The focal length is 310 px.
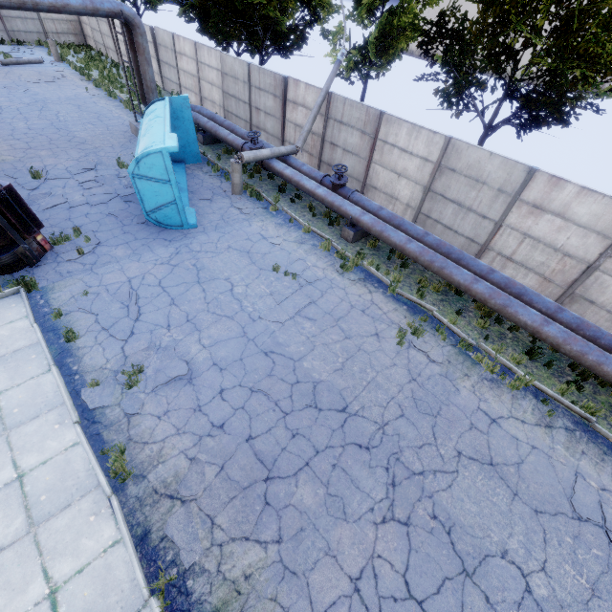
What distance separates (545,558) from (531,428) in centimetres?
263

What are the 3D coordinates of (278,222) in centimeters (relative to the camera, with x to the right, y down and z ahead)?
(-110, -337, 1234)

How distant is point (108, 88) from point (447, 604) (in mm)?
30783

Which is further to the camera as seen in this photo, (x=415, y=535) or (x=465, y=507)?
(x=465, y=507)

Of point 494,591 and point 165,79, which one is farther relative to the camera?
point 165,79

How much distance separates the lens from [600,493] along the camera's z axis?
6410mm

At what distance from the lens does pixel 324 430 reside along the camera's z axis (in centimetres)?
662

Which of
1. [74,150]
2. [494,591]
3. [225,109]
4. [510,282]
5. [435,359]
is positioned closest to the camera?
[494,591]

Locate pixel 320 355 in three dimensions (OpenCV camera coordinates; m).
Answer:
(0.39, 1.29, 8.01)

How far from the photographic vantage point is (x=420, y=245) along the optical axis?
9.98 meters

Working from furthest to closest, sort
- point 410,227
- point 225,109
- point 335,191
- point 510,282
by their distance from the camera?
point 225,109 > point 335,191 > point 410,227 > point 510,282

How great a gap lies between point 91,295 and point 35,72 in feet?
87.6

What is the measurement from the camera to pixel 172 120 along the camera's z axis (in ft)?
44.3

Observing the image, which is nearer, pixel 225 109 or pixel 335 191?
pixel 335 191

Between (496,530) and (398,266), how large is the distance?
25.9 ft

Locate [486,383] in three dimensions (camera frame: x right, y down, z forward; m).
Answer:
(4.73, 2.04, 8.02)

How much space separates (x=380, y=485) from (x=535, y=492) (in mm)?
3259

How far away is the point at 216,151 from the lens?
16.6 m

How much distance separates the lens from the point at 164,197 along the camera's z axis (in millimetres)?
10227

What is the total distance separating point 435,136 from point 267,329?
9043 mm

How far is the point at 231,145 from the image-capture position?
1501 centimetres

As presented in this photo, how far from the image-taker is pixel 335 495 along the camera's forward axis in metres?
5.77

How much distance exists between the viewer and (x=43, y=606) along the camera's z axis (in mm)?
4348
